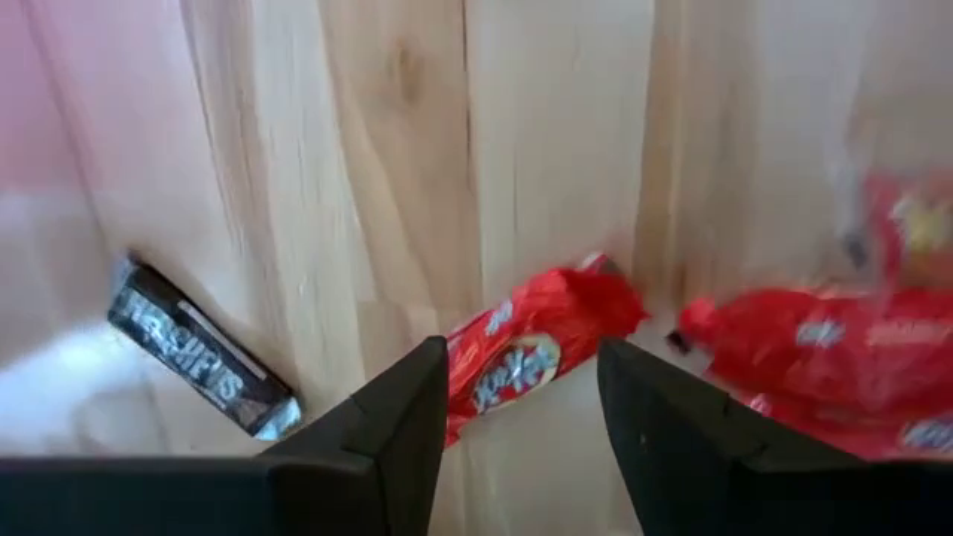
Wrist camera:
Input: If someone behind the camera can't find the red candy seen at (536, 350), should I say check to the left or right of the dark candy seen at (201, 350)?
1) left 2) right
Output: 2
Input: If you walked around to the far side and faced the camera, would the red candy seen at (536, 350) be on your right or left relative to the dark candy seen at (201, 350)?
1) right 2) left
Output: 2
